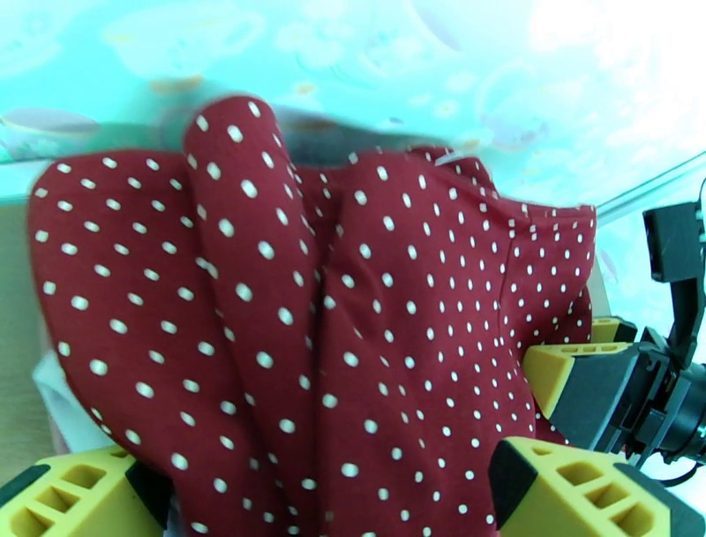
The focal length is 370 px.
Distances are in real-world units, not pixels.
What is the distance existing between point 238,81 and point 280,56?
0.022 meters

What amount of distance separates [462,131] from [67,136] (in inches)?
9.18

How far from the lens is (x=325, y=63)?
0.472ft

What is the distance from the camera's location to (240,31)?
0.114 meters

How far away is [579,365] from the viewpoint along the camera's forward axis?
14.7cm

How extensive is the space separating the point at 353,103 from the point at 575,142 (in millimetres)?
227

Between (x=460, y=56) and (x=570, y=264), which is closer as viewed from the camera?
(x=460, y=56)

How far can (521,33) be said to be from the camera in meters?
0.135

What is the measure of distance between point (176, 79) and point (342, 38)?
0.236 ft

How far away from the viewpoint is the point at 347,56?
142 millimetres

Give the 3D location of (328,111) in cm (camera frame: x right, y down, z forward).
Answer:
(-0.4, -8.6, 17.9)

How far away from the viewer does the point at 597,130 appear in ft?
0.803

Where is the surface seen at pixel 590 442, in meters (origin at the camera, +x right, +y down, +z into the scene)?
(0.129, 0.083, 0.139)

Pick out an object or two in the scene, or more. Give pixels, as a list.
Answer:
- dark-red white-dotted cloth [371, 291]

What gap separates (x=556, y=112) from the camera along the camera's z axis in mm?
213

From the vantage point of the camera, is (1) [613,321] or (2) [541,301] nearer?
(2) [541,301]

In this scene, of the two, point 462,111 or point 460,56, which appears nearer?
point 460,56

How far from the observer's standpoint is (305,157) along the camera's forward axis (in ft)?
0.705
